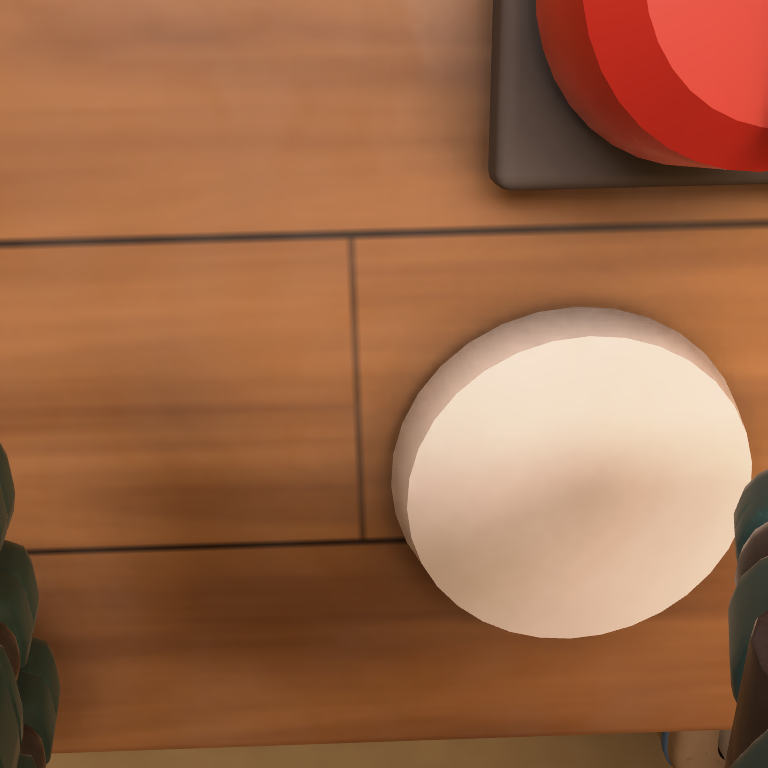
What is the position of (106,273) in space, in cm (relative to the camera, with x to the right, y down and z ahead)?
(-9.3, -3.7, 24.7)

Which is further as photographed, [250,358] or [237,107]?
[250,358]

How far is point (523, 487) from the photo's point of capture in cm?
25.2

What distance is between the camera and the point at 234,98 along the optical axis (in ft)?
0.749

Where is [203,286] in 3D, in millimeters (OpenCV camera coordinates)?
(-61, -33, 250)

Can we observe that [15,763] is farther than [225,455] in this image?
No

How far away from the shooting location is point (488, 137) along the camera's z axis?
234mm

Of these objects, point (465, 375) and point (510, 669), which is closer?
point (465, 375)

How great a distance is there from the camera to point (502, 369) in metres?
0.237

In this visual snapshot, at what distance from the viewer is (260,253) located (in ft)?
0.807

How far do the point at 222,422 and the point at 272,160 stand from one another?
0.311 feet

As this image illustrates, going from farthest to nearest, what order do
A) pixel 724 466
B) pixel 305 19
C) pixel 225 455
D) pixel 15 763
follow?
1. pixel 225 455
2. pixel 724 466
3. pixel 305 19
4. pixel 15 763

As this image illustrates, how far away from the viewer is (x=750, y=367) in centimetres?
26.5

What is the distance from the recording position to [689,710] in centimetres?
32.4

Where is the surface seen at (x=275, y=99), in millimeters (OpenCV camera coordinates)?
(-34, -89, 229)

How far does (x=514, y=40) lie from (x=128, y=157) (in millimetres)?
124

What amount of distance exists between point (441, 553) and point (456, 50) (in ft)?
0.548

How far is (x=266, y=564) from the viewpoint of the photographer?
29.1cm

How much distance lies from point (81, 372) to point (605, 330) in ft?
0.592

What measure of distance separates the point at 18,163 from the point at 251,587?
0.576 feet

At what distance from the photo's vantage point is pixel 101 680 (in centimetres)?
31.1

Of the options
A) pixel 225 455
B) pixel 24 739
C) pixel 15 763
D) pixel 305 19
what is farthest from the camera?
pixel 225 455

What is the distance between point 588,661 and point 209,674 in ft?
0.528
